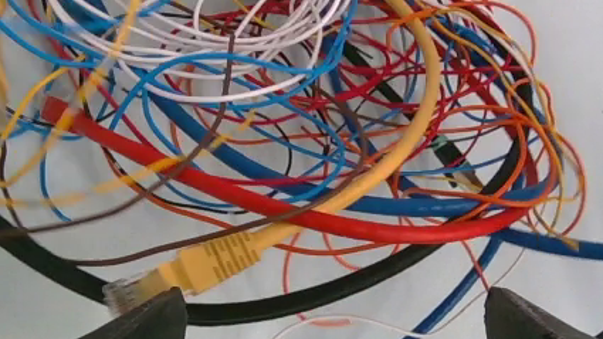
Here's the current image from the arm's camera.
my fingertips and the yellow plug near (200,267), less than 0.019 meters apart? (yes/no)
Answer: No.
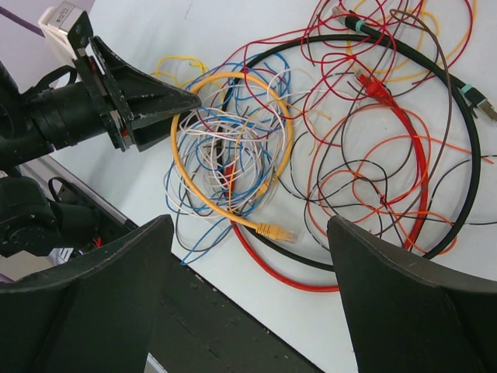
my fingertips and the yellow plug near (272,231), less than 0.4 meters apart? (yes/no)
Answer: Yes.
